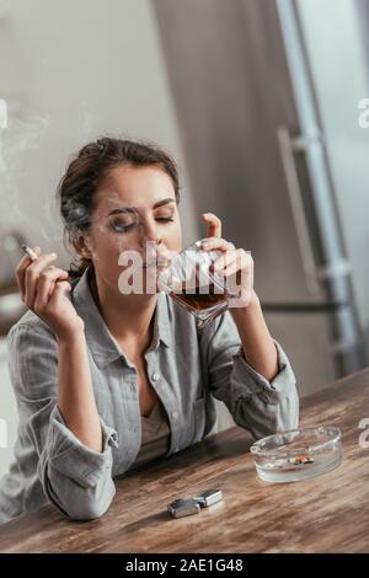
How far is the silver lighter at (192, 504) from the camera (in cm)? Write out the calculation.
Edges: (168, 512), (222, 496)
Physical span ≈ 6.3 cm
Span in the image = sqrt((222 - 168)^2 + (512 - 496)^2) = 56 px
Focal length ≈ 1400 px
Depth = focal length * physical span / span in the image = 1400 * 6.3 / 56 = 157.5 cm
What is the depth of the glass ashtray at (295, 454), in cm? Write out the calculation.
Edges: (254, 464), (341, 443)
Physical span ≈ 10.3 cm
Span in the image = sqrt((341 - 254)^2 + (464 - 443)^2) = 89 px
Depth = focal length * physical span / span in the image = 1400 * 10.3 / 89 = 162.0 cm
